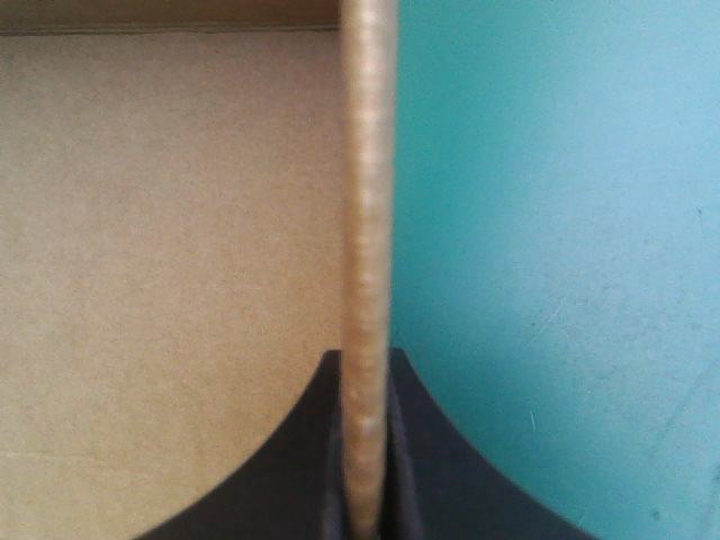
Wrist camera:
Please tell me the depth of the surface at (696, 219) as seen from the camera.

33.1 cm

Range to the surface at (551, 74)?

39.7 cm

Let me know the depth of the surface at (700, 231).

32.9 cm

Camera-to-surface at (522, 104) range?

40.1 cm

